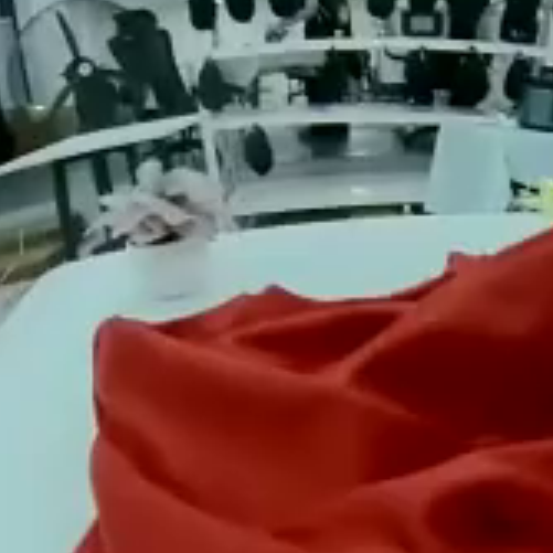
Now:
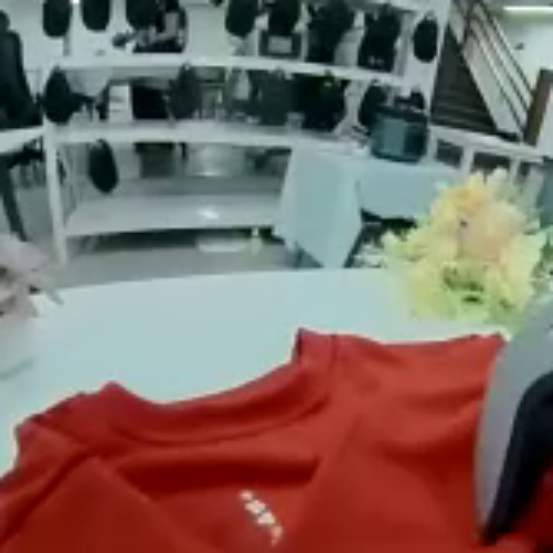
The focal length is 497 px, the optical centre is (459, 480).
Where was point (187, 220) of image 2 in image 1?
[340, 198]
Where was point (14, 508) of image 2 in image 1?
moved
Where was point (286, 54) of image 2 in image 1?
[429, 32]
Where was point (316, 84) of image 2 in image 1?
[460, 60]
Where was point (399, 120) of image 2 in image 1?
[545, 90]
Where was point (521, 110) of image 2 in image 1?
out of view
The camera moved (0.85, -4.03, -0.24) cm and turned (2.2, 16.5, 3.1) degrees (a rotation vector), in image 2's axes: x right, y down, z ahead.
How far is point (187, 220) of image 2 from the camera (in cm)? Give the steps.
In image 1: (340, 198)
Lens distortion: too large to triangulate
Estimated depth ≈ 231.9 cm
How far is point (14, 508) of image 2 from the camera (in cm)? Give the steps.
In image 1: it moved, so can't triangulate
Estimated depth ≈ 16.3 cm
